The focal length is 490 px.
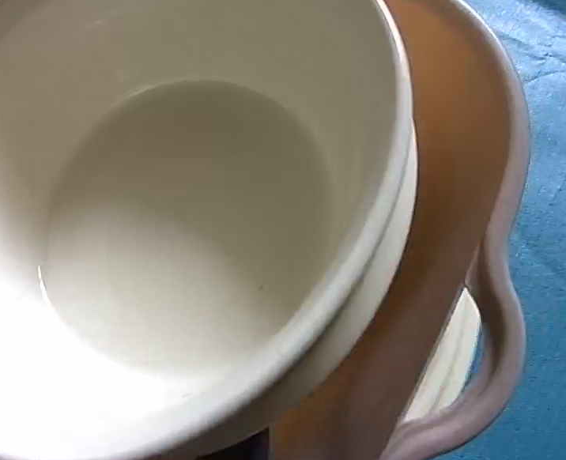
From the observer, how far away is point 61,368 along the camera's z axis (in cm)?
10.2

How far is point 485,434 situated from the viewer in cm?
17.1

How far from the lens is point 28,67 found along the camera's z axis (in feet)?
0.37

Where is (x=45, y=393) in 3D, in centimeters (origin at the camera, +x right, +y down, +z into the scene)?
(-5.2, 3.4, 9.2)

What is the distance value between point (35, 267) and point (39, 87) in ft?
0.16

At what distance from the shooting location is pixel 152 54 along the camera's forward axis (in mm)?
125

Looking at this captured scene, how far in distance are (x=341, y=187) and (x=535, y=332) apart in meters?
0.13

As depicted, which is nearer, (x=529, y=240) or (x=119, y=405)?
(x=119, y=405)

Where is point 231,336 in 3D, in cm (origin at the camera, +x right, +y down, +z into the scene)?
(-1.1, 2.3, 10.2)

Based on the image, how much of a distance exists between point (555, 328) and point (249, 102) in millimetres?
157

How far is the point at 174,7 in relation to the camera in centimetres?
11.6

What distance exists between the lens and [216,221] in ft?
0.37

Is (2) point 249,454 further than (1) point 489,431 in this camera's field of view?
No

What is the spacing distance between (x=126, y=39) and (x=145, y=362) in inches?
3.35

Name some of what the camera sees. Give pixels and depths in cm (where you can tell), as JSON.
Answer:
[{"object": "cream bowl", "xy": [157, 228], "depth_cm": 11.6}, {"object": "pink scalloped plate", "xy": [467, 125]}]

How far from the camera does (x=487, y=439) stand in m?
0.17

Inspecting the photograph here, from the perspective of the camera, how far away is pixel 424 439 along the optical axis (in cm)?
6.3

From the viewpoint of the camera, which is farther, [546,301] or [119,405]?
[546,301]
